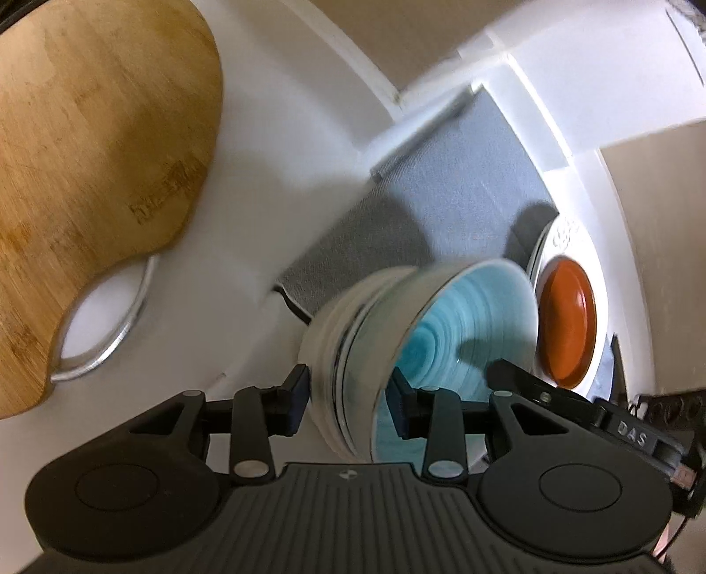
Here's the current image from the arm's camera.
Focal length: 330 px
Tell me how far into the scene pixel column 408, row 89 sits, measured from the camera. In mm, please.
182 mm from the camera.
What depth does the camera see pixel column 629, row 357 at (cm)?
Roughly 54.5 cm from the viewpoint.
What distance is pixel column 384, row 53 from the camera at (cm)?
16.7 cm.
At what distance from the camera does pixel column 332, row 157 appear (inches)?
9.0 in from the camera.
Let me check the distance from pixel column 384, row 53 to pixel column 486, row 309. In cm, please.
My estimate is 17.0 cm.
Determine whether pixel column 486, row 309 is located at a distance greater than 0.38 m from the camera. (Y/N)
N
